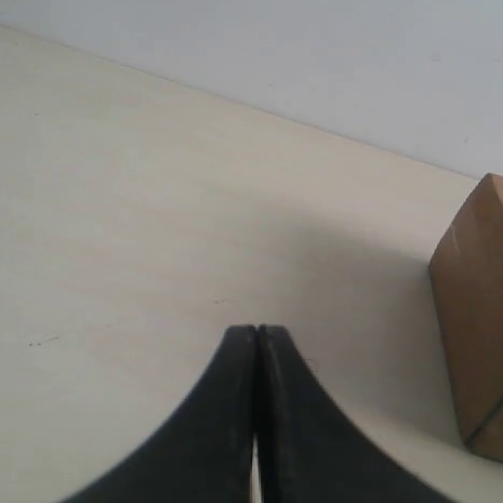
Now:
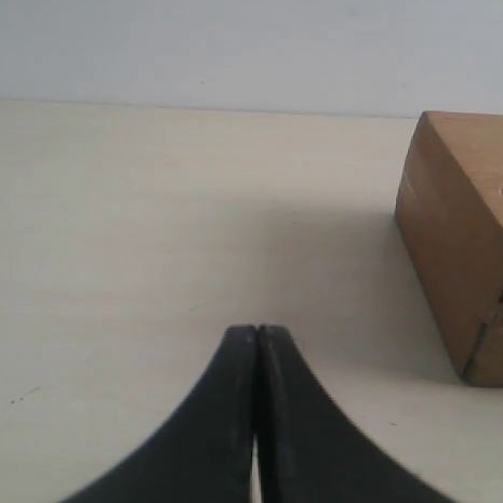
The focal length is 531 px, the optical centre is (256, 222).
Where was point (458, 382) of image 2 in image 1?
[461, 446]
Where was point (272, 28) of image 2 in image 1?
[352, 54]
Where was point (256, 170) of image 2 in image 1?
[303, 185]
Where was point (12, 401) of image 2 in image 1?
[30, 345]
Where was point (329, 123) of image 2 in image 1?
[382, 159]
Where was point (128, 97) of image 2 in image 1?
[195, 83]
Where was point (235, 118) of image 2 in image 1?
[292, 130]
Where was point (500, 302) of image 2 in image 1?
out of view
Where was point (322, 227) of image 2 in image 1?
[356, 258]
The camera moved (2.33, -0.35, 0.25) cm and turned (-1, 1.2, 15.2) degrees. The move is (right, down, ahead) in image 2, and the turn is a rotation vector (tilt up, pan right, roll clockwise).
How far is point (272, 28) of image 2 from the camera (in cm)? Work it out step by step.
Same point in image 1: (352, 54)
Lens distortion: small
Corrected for the turn = (352, 54) rotated by (1, -1.2, -15.2) degrees = (293, 26)
Shift in x = 293 - 272 = 21 px
Pixels from centre = 293 - 256 = 37 px
Depth = (focal length × move right - pixels from centre × move ahead) / shift = (531 × 2.33 - 37 × 0.25) / 21 = (1237.23 - 9.25) / 21 = 1227.98 / 21 = 58.5 cm
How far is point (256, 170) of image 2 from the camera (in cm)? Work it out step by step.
Same point in image 1: (303, 185)
Lens distortion: small
Corrected for the turn = (303, 185) rotated by (1, -1.2, -15.2) degrees = (279, 166)
Shift in x = 279 - 256 = 23 px
Pixels from centre = 279 - 256 = 23 px
Depth = (focal length × move right - pixels from centre × move ahead) / shift = (531 × 2.33 - 23 × 0.25) / 23 = (1237.23 - 5.75) / 23 = 1231.48 / 23 = 53.5 cm
